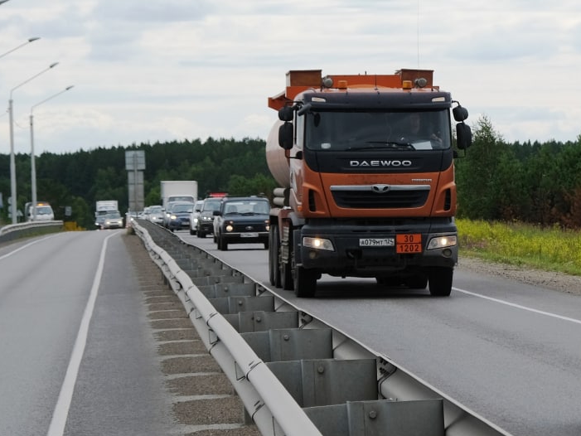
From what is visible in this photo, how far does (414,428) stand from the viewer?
6.69 metres

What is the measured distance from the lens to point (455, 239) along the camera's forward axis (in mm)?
24850

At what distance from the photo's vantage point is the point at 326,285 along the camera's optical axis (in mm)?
29207

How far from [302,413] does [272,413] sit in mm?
812

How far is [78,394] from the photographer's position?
13.3 m

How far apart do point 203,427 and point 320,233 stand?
1299cm

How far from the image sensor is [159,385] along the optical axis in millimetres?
13913

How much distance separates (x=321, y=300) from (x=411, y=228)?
204 centimetres

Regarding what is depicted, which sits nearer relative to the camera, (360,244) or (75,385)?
(75,385)

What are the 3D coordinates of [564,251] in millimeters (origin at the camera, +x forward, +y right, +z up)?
(38461, 6985, -858)

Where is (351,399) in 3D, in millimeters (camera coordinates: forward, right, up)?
(8656, 351, -1042)

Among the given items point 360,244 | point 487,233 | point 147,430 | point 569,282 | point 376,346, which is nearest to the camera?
point 147,430

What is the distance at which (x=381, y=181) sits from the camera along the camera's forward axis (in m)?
23.9

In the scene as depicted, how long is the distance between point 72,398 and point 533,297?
1359 centimetres

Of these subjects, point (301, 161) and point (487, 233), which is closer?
point (301, 161)

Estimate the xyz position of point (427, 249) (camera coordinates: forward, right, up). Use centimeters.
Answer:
(2417, 219, -51)

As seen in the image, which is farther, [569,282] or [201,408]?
[569,282]

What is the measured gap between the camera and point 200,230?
6833 centimetres

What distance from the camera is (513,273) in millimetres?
33462

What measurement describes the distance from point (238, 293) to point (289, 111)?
8763mm

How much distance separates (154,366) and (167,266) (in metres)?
8.59

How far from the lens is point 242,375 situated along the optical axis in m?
9.61

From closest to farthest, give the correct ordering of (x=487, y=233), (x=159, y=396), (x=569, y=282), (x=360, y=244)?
1. (x=159, y=396)
2. (x=360, y=244)
3. (x=569, y=282)
4. (x=487, y=233)
